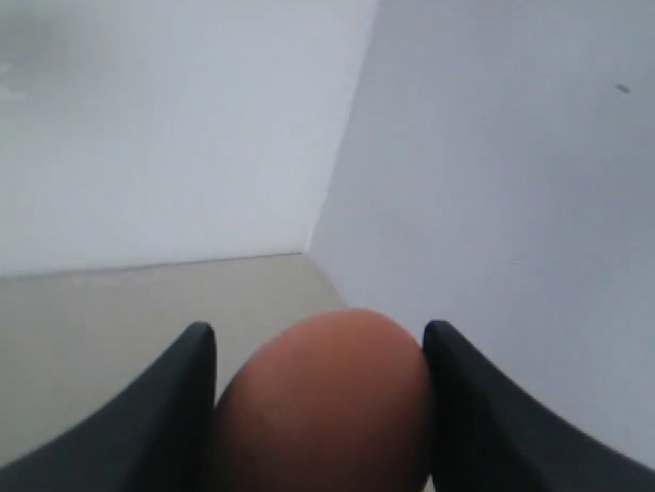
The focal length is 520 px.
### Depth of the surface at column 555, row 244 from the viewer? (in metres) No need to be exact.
0.46

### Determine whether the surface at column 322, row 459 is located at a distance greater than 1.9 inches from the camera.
yes

